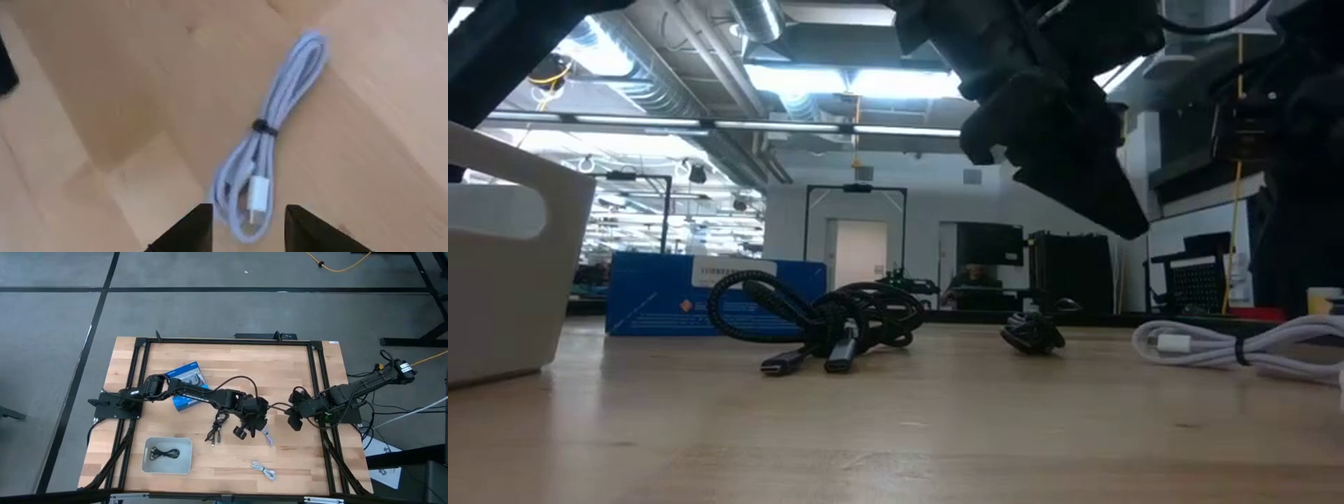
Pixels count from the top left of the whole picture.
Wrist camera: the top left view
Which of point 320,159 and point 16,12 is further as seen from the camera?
point 16,12

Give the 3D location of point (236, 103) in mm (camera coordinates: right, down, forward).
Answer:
(7, -13, 210)

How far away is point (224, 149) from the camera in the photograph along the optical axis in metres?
0.204

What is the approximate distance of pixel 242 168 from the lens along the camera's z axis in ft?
0.630

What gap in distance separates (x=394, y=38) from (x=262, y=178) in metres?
0.116

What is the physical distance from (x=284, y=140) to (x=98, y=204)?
0.121 m

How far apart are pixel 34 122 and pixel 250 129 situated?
0.491ft

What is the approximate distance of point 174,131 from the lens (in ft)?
0.701

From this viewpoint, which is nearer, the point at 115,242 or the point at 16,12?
the point at 115,242

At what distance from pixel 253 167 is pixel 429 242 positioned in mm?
101

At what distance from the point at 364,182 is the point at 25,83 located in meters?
0.236

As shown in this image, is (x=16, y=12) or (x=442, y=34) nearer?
(x=442, y=34)

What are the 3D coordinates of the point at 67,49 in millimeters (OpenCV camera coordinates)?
(-110, -54, 254)

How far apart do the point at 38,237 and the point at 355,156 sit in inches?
7.85

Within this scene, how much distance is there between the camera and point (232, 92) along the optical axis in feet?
0.696

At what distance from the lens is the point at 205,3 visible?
234 mm

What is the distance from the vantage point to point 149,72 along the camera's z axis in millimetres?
229

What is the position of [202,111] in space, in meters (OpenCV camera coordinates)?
(-0.012, -0.008, 0.212)

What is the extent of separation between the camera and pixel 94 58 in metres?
0.244

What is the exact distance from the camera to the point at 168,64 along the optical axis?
22.7 centimetres

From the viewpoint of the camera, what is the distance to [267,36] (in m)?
0.217
